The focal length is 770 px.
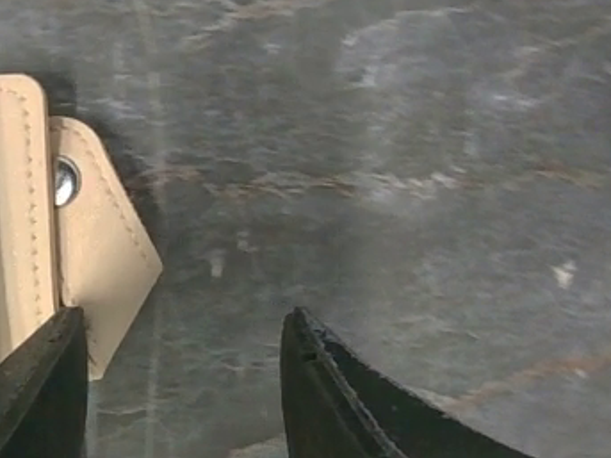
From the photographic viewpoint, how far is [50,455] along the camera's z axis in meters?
0.094

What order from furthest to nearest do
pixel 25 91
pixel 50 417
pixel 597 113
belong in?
1. pixel 597 113
2. pixel 25 91
3. pixel 50 417

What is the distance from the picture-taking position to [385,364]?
6.54 inches

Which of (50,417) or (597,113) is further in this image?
(597,113)

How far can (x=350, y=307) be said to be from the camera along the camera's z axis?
0.163 m

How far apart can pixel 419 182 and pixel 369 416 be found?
7.7 centimetres

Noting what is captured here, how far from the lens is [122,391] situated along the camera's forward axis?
157 millimetres

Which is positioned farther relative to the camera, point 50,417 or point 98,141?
point 98,141

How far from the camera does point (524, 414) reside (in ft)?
0.567

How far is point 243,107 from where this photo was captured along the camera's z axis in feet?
0.501

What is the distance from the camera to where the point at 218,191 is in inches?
6.08

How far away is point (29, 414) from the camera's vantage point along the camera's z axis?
0.288ft

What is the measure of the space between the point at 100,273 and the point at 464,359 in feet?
0.257

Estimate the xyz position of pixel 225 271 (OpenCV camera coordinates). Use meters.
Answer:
(-0.017, 0.009, 0.157)

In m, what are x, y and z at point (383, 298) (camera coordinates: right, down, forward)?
(0.016, 0.014, 0.164)

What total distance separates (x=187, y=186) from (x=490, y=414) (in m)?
0.081

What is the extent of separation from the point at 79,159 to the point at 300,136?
44 millimetres

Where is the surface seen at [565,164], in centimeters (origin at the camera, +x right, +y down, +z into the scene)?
(5.2, -1.3, 16.6)

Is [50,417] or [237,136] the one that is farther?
[237,136]

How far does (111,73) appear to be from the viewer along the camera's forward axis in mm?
147

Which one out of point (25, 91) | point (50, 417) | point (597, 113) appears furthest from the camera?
point (597, 113)

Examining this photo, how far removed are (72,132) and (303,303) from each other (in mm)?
58

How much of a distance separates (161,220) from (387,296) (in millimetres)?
49
